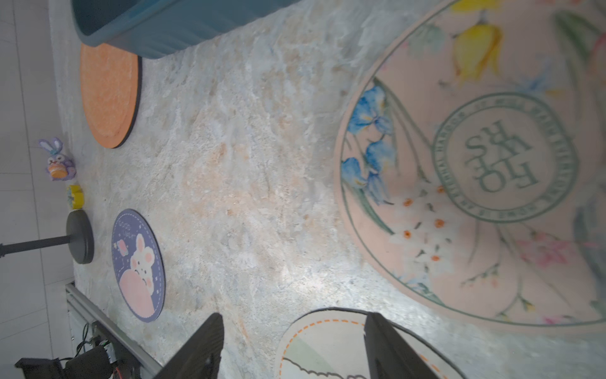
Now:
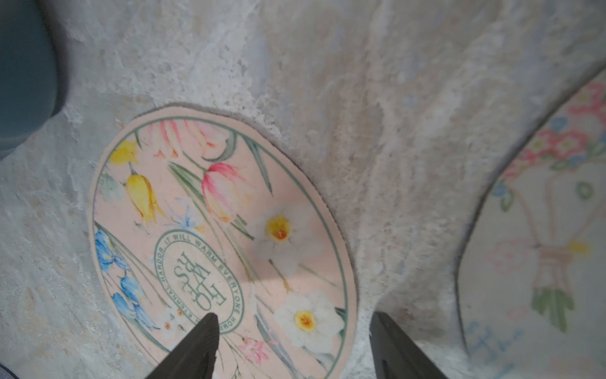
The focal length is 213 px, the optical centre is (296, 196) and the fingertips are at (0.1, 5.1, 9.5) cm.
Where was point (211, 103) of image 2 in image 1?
out of view
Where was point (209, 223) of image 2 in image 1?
[577, 87]
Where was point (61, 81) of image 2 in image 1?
out of view
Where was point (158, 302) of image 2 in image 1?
[412, 174]
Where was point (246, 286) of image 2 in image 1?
[590, 169]
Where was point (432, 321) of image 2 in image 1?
out of view
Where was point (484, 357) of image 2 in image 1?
out of view
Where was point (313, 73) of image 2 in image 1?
out of view
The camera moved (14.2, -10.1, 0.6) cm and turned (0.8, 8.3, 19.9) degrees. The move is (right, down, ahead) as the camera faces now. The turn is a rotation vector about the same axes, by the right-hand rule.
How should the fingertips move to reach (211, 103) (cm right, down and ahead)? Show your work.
In image 1: out of view, so can't triangulate
Estimated depth ~ 9.8 cm
Right of the camera ~ -3.9 cm
Down from the camera ~ -4.0 cm
Offset = (right, down, depth) - fingertips = (-3.9, -4.0, 9.8) - (0.1, 5.1, 9.5) = (-4.0, -9.1, 0.3) cm
Between the fingers? no
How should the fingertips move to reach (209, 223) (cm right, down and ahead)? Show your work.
In image 1: (577, 87)
Lens distortion: small
With the camera's turn undone = (577, 87) rotated by (-0.8, -8.3, -19.9) degrees = (462, 35)
Shift in x = 462 - 209 = 253 px
Pixels from centre = 462 - 296 = 166 px
Depth = (focal length * move right - pixels from centre * move ahead) / shift = (213 * 14.2 - 166 * 0.6) / 253 = (3024.6 - 99.6) / 253 = 2925 / 253 = 11.6 cm
Right of the camera = (x - centre x) * depth / focal length = (209 - 296) * 11.6 / 213 = -4.7 cm
Down from the camera = (y - centre y) * depth / focal length = (223 - 196) * 11.6 / 213 = 1.5 cm
Offset = (right, down, depth) - fingertips = (-4.7, 1.5, 11.6) - (0.1, 5.1, 9.5) = (-4.8, -3.6, 2.1) cm
Between the fingers? no
